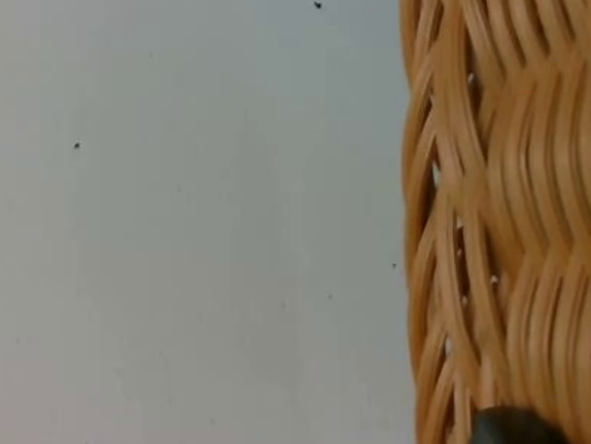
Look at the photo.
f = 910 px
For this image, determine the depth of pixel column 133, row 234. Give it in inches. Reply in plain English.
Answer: Pixel column 133, row 234 sits 10.5 in from the camera.
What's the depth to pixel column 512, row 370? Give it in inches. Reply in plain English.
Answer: Seen from the camera, pixel column 512, row 370 lies at a depth of 4.4 in.
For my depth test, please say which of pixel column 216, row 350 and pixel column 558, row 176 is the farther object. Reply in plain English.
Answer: Of pixel column 216, row 350 and pixel column 558, row 176, the more remote from the camera is pixel column 216, row 350.
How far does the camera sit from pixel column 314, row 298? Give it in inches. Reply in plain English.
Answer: The distance between the lens and pixel column 314, row 298 is 11.4 in.
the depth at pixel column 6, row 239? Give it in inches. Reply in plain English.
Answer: From where the picture was taken, pixel column 6, row 239 is about 9.8 in away.
